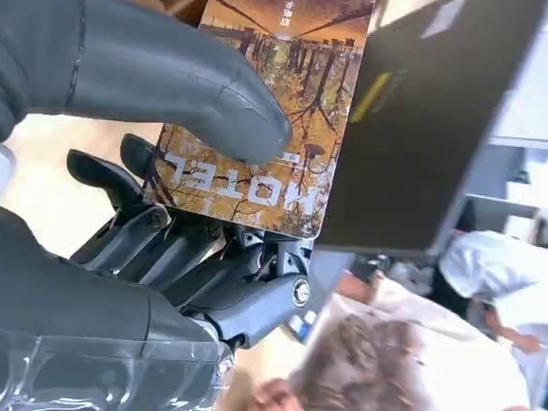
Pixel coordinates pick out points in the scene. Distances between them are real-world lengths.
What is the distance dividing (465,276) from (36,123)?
1860mm

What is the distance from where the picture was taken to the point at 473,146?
0.236m

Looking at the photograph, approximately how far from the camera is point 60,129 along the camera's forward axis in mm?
289

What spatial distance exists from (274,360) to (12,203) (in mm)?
409

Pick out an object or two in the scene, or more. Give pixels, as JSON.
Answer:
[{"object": "card", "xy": [318, 92]}]

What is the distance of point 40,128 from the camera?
0.277 meters

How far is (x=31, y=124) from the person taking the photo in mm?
272

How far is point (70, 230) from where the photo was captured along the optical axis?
310 millimetres

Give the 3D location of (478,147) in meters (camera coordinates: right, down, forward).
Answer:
(0.118, -0.034, 0.234)

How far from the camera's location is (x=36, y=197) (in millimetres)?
285

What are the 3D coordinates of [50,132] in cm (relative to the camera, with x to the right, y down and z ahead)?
(-15.5, -5.1, 28.3)

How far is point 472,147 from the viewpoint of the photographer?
0.236 metres

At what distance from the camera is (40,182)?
28.5 centimetres
